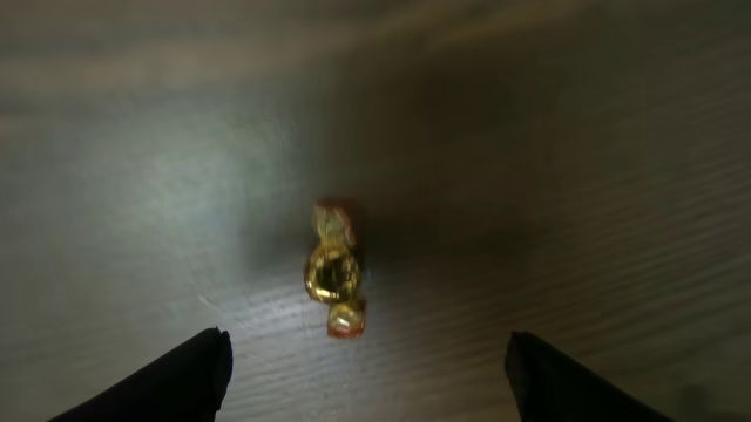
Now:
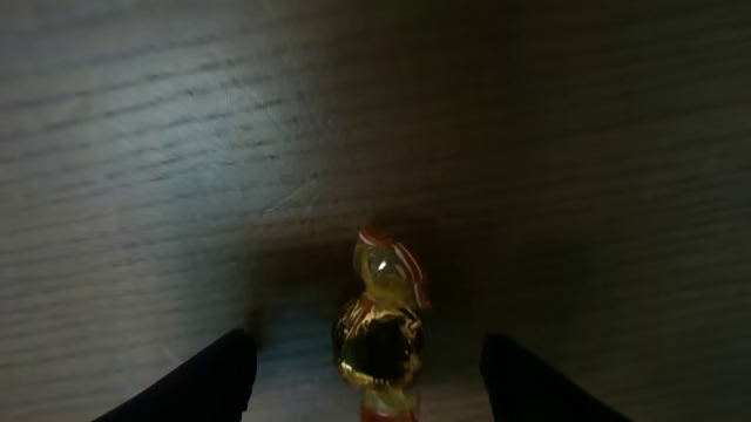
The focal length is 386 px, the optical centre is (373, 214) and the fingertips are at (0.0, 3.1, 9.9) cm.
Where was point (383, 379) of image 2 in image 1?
[334, 293]
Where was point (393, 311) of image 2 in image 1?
[337, 251]
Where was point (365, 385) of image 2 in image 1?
[326, 302]
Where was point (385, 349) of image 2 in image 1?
[334, 275]
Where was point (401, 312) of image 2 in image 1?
[342, 251]
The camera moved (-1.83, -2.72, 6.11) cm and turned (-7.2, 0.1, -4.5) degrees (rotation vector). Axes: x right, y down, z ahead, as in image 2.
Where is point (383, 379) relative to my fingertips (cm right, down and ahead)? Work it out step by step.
Same point in image 1: (334, 293)
Lens distortion: small
Corrected for the turn = (334, 293) rotated by (7.2, -0.1, 4.5) degrees = (330, 240)
Disparity in y = 240 - 379 = -139 px
Pixels from centre = 240 - 214 = 26 px
Depth = (focal length * move down - pixels from centre * move ahead) / disparity = (386 * (-2.72) - 26 * 6.11) / (-139) = (-1049.92 - 158.86) / (-139) = -1208.78 / (-139) = 8.7 cm
Right of the camera = (x - centre x) * depth / focal length = (383 - 373) * 8.7 / 386 = 0.2 cm
Down from the camera = (y - centre y) * depth / focal length = (379 - 214) * 8.7 / 386 = 3.7 cm
From the fingertips = (right, down, depth) - fingertips = (0.2, 3.7, 8.7) - (0.0, 3.1, 9.9) = (0.2, 0.6, -1.2) cm
Between the fingers? yes
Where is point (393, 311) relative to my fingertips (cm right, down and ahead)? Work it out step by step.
Same point in image 1: (337, 251)
Lens distortion: small
Corrected for the turn = (337, 251) rotated by (7.2, -0.1, 4.5) degrees = (336, 199)
Disparity in y = 199 - 311 = -112 px
Pixels from centre = 199 - 214 = -15 px
Depth = (focal length * move down - pixels from centre * move ahead) / disparity = (386 * (-2.72) - (-15) * 6.11) / (-112) = (-1049.92 - (-91.65)) / (-112) = -958.27 / (-112) = 8.6 cm
Right of the camera = (x - centre x) * depth / focal length = (393 - 373) * 8.6 / 386 = 0.4 cm
Down from the camera = (y - centre y) * depth / focal length = (311 - 214) * 8.6 / 386 = 2.2 cm
From the fingertips = (right, down, depth) - fingertips = (0.4, 2.2, 8.6) - (0.0, 3.1, 9.9) = (0.4, -0.9, -1.3) cm
Between the fingers? maybe
